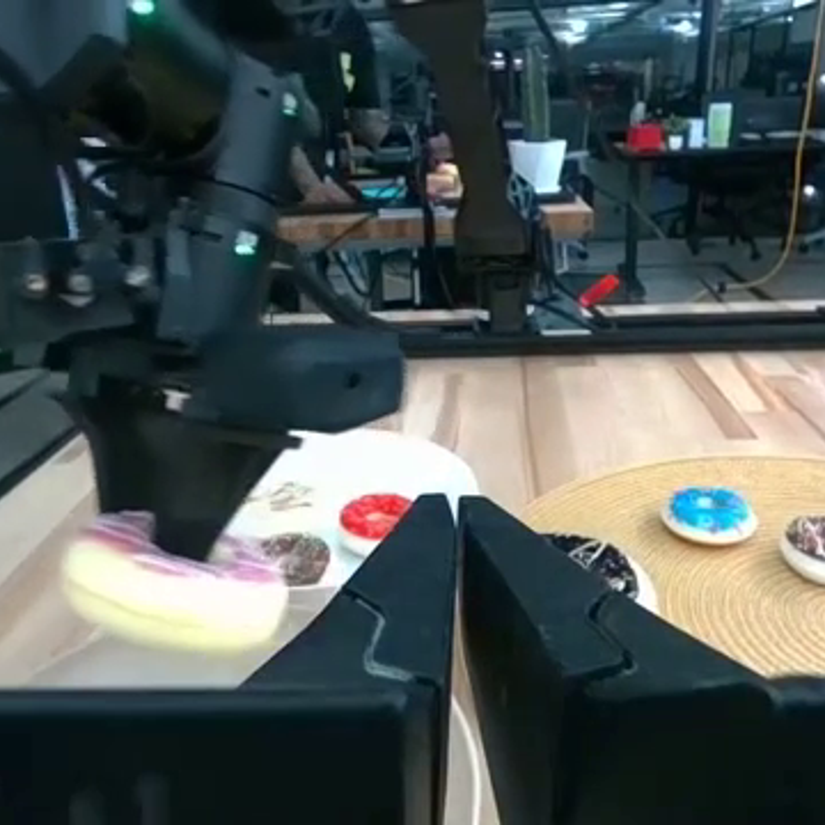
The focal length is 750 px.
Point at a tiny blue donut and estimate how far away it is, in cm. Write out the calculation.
Position in the image: (706, 514)
Edge pixels: (665, 514), (752, 514)
Size in the image = 752 - 665 = 87 px
Real size ~ 4.7 cm
Depth = focal length * real size / size in the image = 750 * 4.7 / 87 = 40.5 cm
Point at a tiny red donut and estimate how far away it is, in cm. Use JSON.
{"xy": [381, 503], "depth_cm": 44.5}
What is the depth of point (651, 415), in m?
0.59
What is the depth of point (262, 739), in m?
0.03
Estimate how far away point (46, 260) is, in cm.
23.1
